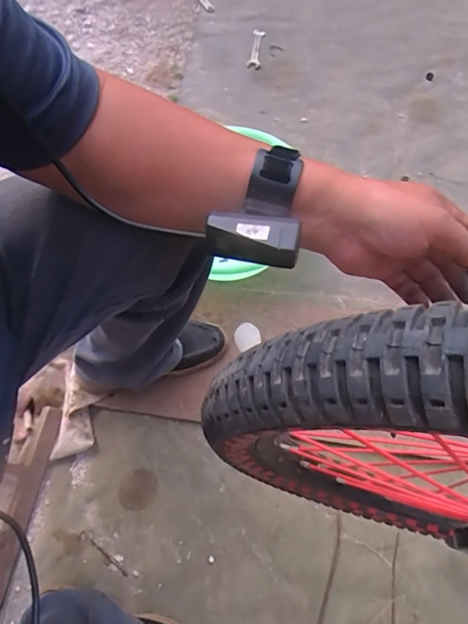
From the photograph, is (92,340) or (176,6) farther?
(176,6)

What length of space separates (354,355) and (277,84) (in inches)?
47.48

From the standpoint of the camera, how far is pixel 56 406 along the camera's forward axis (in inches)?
30.74

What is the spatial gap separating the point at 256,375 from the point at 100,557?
1.996 feet

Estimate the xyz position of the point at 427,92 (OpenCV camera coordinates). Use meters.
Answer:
(0.482, -0.546, 1.092)

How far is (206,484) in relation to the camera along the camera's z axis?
729 mm

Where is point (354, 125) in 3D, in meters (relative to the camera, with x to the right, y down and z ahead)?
(0.306, -0.474, 1.117)

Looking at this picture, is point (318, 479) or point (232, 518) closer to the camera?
point (318, 479)

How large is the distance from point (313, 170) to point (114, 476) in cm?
61.6

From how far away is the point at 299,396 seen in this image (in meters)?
0.205

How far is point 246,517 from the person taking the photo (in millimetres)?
702

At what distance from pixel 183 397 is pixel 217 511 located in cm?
19.5

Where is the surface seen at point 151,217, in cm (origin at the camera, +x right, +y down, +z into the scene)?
(-6.6, -7.5, 34.9)

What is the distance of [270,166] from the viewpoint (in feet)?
1.069

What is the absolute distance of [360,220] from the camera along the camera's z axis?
324 millimetres

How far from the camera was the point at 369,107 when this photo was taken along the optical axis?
3.663 ft

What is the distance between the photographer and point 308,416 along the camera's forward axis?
0.207 m

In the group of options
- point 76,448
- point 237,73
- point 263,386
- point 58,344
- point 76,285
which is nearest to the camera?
point 263,386

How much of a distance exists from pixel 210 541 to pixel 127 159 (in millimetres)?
596

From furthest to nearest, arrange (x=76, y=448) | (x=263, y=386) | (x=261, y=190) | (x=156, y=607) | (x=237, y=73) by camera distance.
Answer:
(x=237, y=73) > (x=76, y=448) > (x=156, y=607) > (x=261, y=190) > (x=263, y=386)

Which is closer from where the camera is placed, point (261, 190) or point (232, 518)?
point (261, 190)

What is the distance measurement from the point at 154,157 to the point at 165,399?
1.737 feet

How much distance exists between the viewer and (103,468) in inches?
29.43
